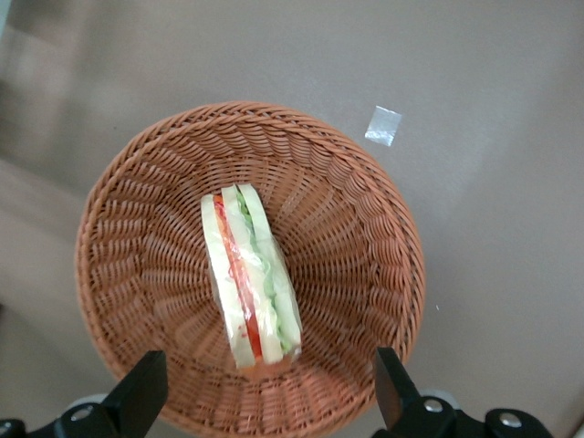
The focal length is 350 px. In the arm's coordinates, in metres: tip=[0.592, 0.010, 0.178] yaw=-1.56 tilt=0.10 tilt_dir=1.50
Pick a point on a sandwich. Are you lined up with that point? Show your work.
Sandwich: at (252, 283)
Going straight down, the gripper lands at: (288, 279)
Error right in the image ~ -0.024 m
Error up in the image ~ -0.001 m
Image right, in the arm's axes = (cos(yaw), sin(yaw)) = (cos(-1.56), sin(-1.56)) = (0.011, -1.000)
Image up, in the arm's axes = (-sin(yaw), cos(yaw)) = (1.000, 0.011)
Move = error right * image right + error up * image up = -0.024 * (0.011, -1.000) + (-0.001) * (1.000, 0.011) = (-0.001, 0.024) m
New position = tip + move = (0.592, 0.010) + (-0.001, 0.024) = (0.591, 0.034) m
Distance to move = sqrt((-0.001)**2 + 0.024**2) = 0.024 m
Lined up (within 0.02 m)? 0.024 >= 0.02, so no
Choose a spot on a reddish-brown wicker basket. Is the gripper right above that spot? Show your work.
Reddish-brown wicker basket: at (343, 227)
Going straight down, the gripper lands at: (288, 279)
Error right in the image ~ 0.042 m
Error up in the image ~ 0.024 m
Image right, in the arm's axes = (cos(yaw), sin(yaw)) = (cos(-1.56), sin(-1.56)) = (0.011, -1.000)
Image up, in the arm's axes = (-sin(yaw), cos(yaw)) = (1.000, 0.011)
Move = error right * image right + error up * image up = 0.042 * (0.011, -1.000) + 0.024 * (1.000, 0.011) = (0.024, -0.042) m
New position = tip + move = (0.592, 0.010) + (0.024, -0.042) = (0.616, -0.032) m
Distance to move = sqrt(0.024**2 + (-0.042)**2) = 0.048 m
Lined up (within 0.02 m)? 0.048 >= 0.02, so no
